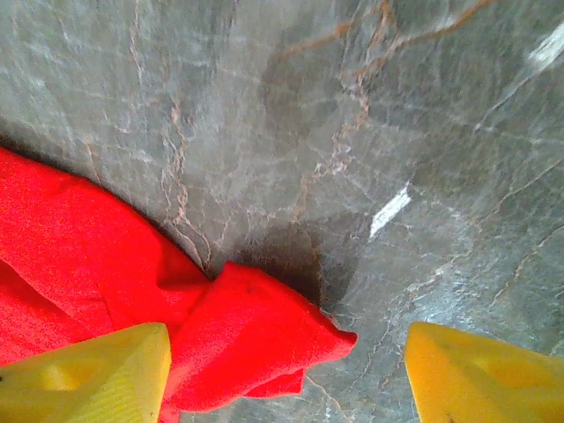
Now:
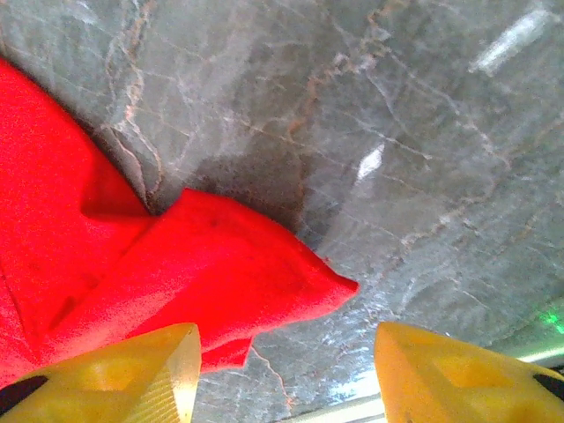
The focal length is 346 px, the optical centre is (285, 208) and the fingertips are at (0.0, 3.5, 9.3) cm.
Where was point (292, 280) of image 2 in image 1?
[309, 333]
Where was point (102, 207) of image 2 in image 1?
[171, 278]
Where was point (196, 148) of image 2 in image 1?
[231, 231]
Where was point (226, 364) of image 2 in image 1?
[285, 391]
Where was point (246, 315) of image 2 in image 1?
[283, 358]
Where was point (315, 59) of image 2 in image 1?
[301, 168]
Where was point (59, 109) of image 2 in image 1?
[135, 214]
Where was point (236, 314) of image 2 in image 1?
[273, 358]
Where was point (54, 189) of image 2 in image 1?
[138, 267]
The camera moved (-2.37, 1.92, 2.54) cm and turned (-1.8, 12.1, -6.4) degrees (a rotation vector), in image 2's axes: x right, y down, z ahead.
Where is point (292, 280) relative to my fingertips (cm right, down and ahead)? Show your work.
In image 1: (309, 333)
Lens distortion: small
Corrected for the turn = (309, 333) rotated by (1.8, -12.1, 6.4) degrees = (222, 320)
Disparity in x = 222 − 292 = -70 px
Pixels from centre = 222 − 285 = -63 px
Depth = (focal length × move right − pixels from centre × move ahead) ÷ disparity = (346 × (-2.37) − (-63) × 2.54) ÷ (-70) = (-820.02 − (-160.02)) ÷ (-70) = -660 ÷ (-70) = 9.4 cm
Right of the camera = (x − centre x) × depth ÷ focal length = (292 − 285) × 9.4 ÷ 346 = 0.2 cm
Down from the camera = (y − centre y) × depth ÷ focal length = (280 − 208) × 9.4 ÷ 346 = 2.0 cm
From the fingertips = (right, down, depth) − fingertips = (0.2, 2.0, 9.4) − (0.0, 3.5, 9.3) = (0.2, -1.5, 0.1) cm
Is that point where the fingertips would close? maybe
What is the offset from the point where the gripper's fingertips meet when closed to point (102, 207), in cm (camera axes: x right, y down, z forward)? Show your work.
In image 1: (171, 278)
Lens distortion: small
Corrected for the turn = (171, 278) rotated by (1.8, -12.1, 6.4) degrees = (76, 255)
Disparity in y = 255 − 207 = 48 px
Pixels from centre = 255 − 208 = 47 px
Depth = (focal length × move down − pixels from centre × move ahead) ÷ disparity = (346 × 1.92 − 47 × 2.54) ÷ 48 = (664.32 − 119.38) ÷ 48 = 544.94 ÷ 48 = 11.4 cm
Right of the camera = (x − centre x) × depth ÷ focal length = (102 − 285) × 11.4 ÷ 346 = -6.0 cm
Down from the camera = (y − centre y) × depth ÷ focal length = (207 − 208) × 11.4 ÷ 346 = 0.0 cm
From the fingertips = (right, down, depth) − fingertips = (-6.0, 0.0, 11.4) − (0.0, 3.5, 9.3) = (-6.0, -3.5, 2.1) cm
Is that point where the fingertips would close? no
